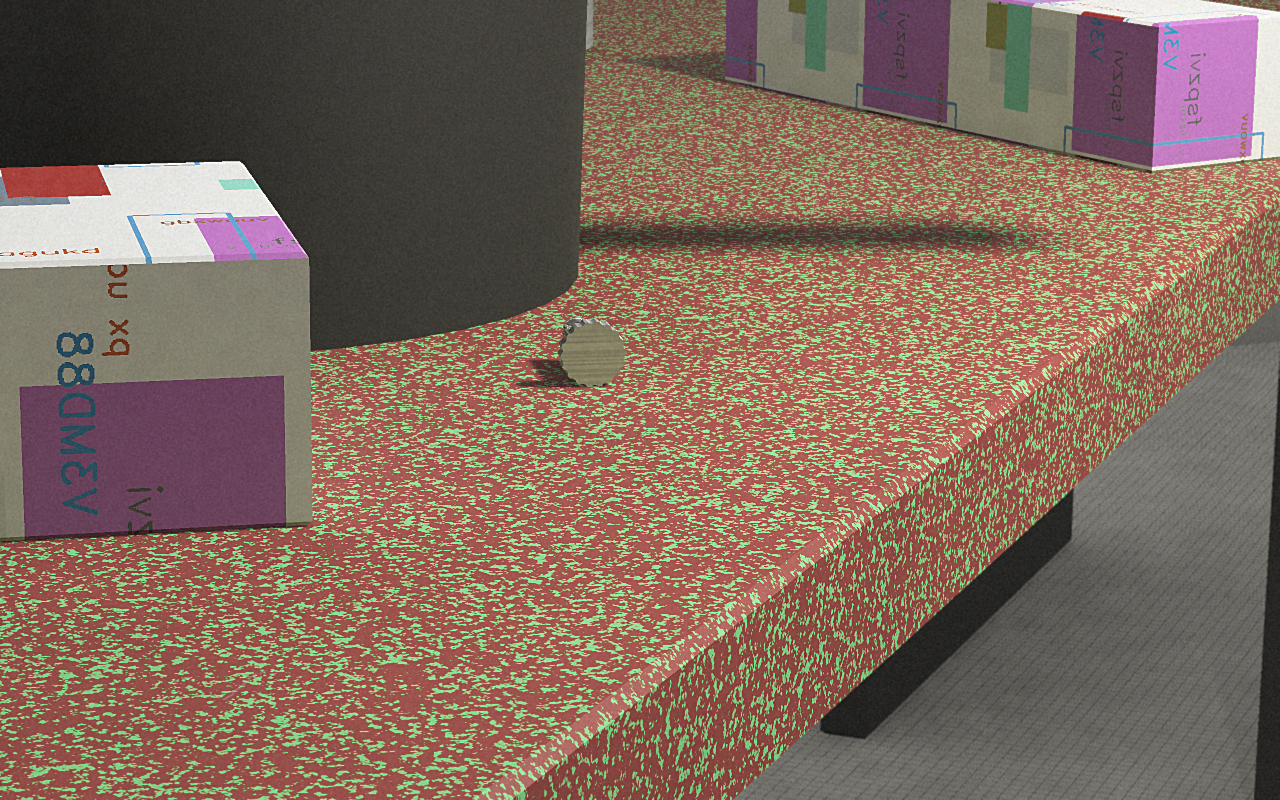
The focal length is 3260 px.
The bolt at pixel [591, 351] closer than 100 centimeters to the lens?
A) Yes
B) No
A
Pixel [1073, 147] closer than 40 centimeters to the lens?
A) No
B) Yes
A
Pixel [225, 393] closer than 120 centimeters to the lens?
A) No
B) Yes
B
Pixel [121, 306] closer than 80 centimeters to the lens?
A) No
B) Yes
B
Pixel [937, 96] closer than 150 centimeters to the lens?
A) Yes
B) No
A
Pixel [1061, 254] closer than 33 centimeters to the lens?
A) No
B) Yes
A
Depth of pixel [185, 367] from the viewer?
A) 216.3 centimeters
B) 48.5 centimeters
C) 23.0 centimeters
D) 102.5 centimeters
B
